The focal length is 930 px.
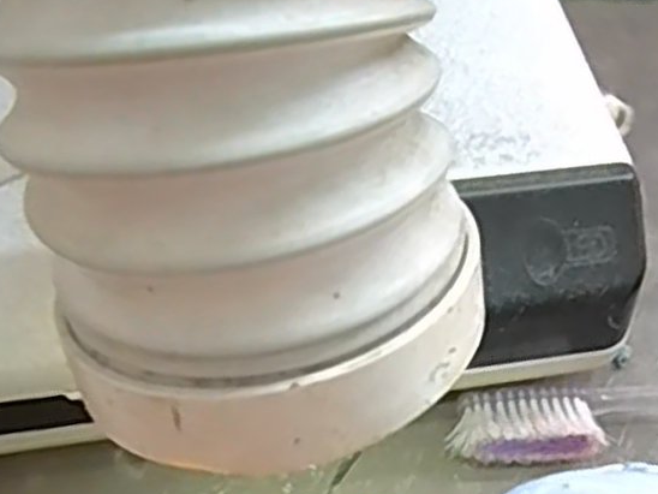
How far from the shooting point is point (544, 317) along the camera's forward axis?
218mm

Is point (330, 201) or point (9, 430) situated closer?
point (330, 201)

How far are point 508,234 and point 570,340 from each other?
0.108 ft

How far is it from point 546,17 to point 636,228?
0.237ft

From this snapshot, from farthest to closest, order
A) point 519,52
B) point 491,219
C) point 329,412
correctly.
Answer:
point 519,52 > point 491,219 > point 329,412

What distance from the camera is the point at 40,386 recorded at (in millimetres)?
211

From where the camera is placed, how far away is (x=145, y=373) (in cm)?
12.2

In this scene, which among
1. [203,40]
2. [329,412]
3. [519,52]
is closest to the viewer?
[203,40]

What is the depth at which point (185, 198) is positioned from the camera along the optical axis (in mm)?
107

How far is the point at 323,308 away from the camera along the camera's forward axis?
0.381ft

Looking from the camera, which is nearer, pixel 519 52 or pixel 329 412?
pixel 329 412

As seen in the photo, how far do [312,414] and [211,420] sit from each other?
0.01 m

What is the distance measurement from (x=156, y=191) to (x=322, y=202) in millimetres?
19

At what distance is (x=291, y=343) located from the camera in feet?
0.38

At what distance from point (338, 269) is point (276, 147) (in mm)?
20

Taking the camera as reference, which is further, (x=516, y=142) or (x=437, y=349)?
(x=516, y=142)

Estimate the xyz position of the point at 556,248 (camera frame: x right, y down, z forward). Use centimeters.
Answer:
(5.3, 0.0, 21.4)

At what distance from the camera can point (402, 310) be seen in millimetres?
121

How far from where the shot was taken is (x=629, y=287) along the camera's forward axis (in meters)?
0.22

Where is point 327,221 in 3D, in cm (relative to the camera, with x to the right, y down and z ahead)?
(0.0, -0.3, 11.0)

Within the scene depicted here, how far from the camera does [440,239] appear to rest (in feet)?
0.42

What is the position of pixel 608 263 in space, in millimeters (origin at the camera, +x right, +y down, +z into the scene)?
(66, 4, 215)
